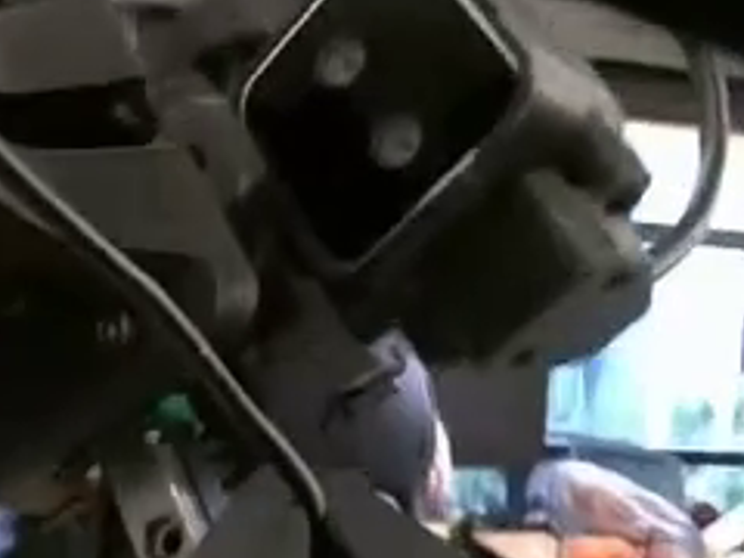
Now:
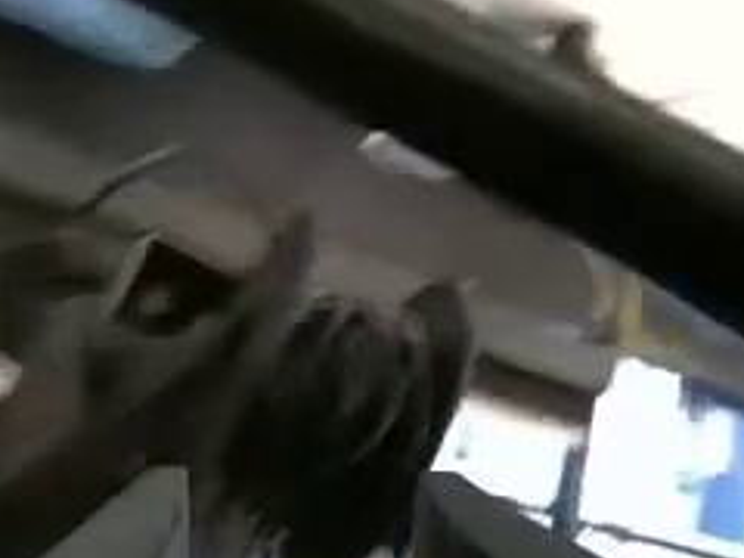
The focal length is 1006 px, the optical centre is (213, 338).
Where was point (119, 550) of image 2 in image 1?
on the gripper
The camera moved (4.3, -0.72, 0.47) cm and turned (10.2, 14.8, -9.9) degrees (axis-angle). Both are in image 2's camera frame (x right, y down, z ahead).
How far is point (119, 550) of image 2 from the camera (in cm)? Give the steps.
Match in image 1: it moves with the camera, so can't triangulate
Depth by eye ≈ 8.3 cm
